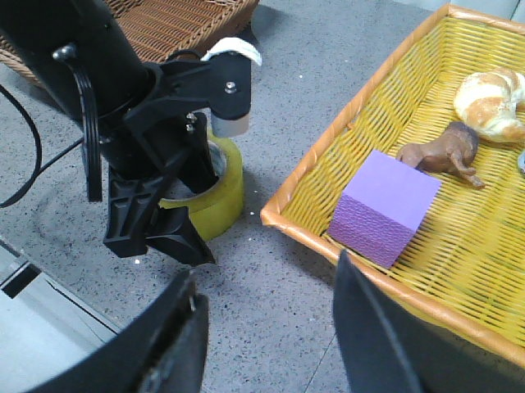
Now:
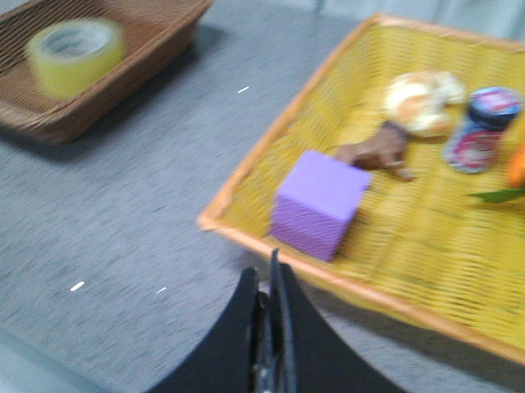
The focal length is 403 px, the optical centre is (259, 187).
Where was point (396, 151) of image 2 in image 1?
[466, 156]
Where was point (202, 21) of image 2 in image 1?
[262, 1]
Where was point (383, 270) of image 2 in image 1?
[446, 283]
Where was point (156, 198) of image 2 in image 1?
hidden
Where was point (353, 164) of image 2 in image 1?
[417, 165]
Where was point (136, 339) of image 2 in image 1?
hidden
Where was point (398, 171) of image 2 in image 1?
[467, 178]
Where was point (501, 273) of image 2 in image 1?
out of view
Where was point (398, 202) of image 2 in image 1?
[462, 210]
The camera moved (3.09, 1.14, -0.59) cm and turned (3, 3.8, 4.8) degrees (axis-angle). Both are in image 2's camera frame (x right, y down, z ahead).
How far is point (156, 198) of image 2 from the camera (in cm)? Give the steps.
Same point in image 1: hidden, so can't triangulate
Estimated depth ≈ 42.2 cm
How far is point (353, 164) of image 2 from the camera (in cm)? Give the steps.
Same point in image 1: (417, 165)
Lens distortion: small
With the camera's turn undone = (417, 165) rotated by (-3, -3.8, -4.8) degrees = (385, 175)
Shift in x = 385 - 353 = 32 px
Pixels from centre = 385 - 259 = 126 px
Depth = (focal length * move right - pixels from centre * move ahead) / shift = (403 * 3.09 - 126 * (-0.59)) / 32 = (1245.27 - (-74.34)) / 32 = 1319.61 / 32 = 41.2 cm
